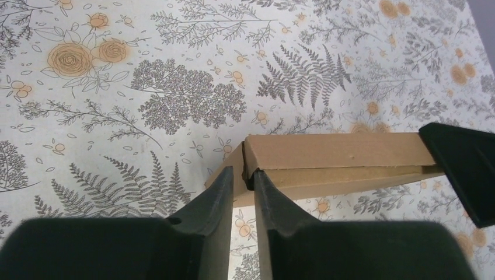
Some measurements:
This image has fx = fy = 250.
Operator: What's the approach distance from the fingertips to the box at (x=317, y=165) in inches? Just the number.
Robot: 0.4
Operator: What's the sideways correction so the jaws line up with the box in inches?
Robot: right: 1.8
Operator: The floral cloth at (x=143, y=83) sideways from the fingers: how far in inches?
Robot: left: 4.5
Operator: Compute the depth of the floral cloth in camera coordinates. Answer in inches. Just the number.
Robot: 10.8
